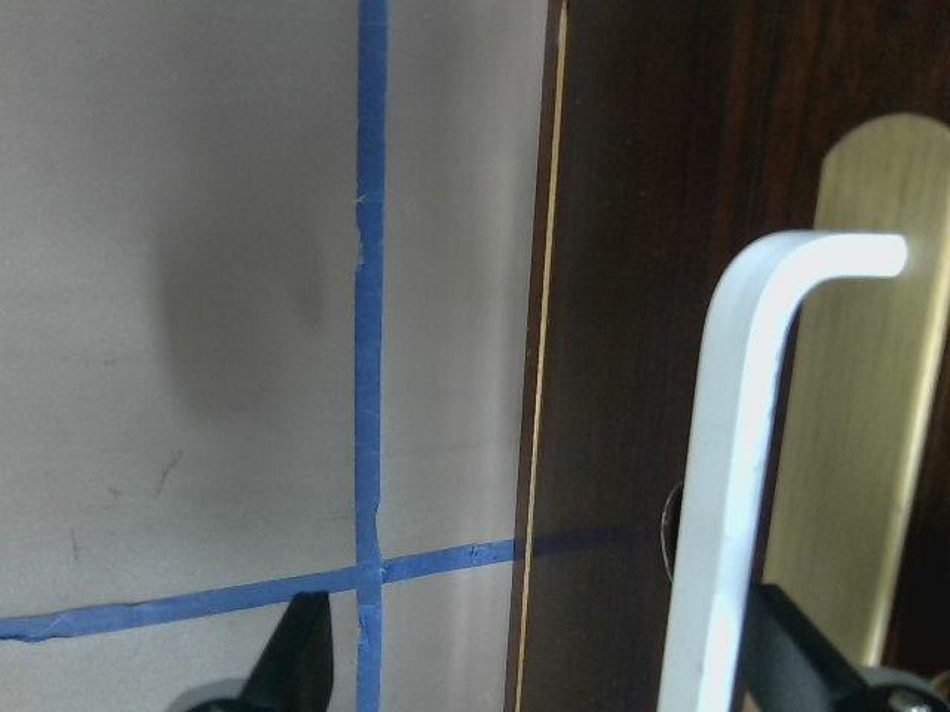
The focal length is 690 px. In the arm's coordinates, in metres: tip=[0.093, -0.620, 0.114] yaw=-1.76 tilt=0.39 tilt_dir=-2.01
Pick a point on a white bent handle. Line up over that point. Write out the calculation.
White bent handle: at (742, 475)
Going straight down, the gripper lands at: (399, 449)
Gap right in the image: about 0.020 m
Gap up in the image: about 0.044 m, ignoring height (the point only appears below the landing spot because of the viewpoint)
Image right, in the arm's axes = (cos(yaw), sin(yaw)) = (cos(-1.76), sin(-1.76)) = (-0.188, -0.982)
Image up, in the arm's axes = (-sin(yaw), cos(yaw)) = (0.982, -0.188)
Move = gap right * image right + gap up * image up = 0.020 * (-0.188, -0.982) + 0.044 * (0.982, -0.188) = (0.039, -0.028) m
Goal = tip + move = (0.093, -0.620) + (0.039, -0.028) = (0.132, -0.648) m
Distance to move = sqrt(0.039^2 + (-0.028)^2) = 0.048 m
Lined up before the move (within 0.02 m)? 0.048 >= 0.02, so no
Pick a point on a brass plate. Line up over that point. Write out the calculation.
Brass plate: at (876, 402)
Going straight down, the gripper lands at: (399, 449)
Gap right in the image: about 0.048 m
Gap up in the image: about 0.054 m
Image right, in the arm's axes = (cos(yaw), sin(yaw)) = (cos(-1.76), sin(-1.76)) = (-0.188, -0.982)
Image up, in the arm's axes = (-sin(yaw), cos(yaw)) = (0.982, -0.188)
Move = gap right * image right + gap up * image up = 0.048 * (-0.188, -0.982) + 0.054 * (0.982, -0.188) = (0.044, -0.057) m
Goal = tip + move = (0.093, -0.620) + (0.044, -0.057) = (0.137, -0.677) m
Distance to move = sqrt(0.044^2 + (-0.057)^2) = 0.072 m
Lined up before the move (within 0.02 m)? 0.072 >= 0.02, so no
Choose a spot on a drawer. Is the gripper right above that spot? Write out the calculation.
Drawer: at (639, 297)
Going straight down, the gripper lands at: (399, 449)
Gap right in the image: about 0.056 m
Gap up in the image: about 0.064 m
Image right, in the arm's axes = (cos(yaw), sin(yaw)) = (cos(-1.76), sin(-1.76)) = (-0.188, -0.982)
Image up, in the arm's axes = (-sin(yaw), cos(yaw)) = (0.982, -0.188)
Move = gap right * image right + gap up * image up = 0.056 * (-0.188, -0.982) + 0.064 * (0.982, -0.188) = (0.052, -0.067) m
Goal = tip + move = (0.093, -0.620) + (0.052, -0.067) = (0.145, -0.687) m
Distance to move = sqrt(0.052^2 + (-0.067)^2) = 0.085 m
Lined up (within 0.02 m)? 0.085 >= 0.02, so no
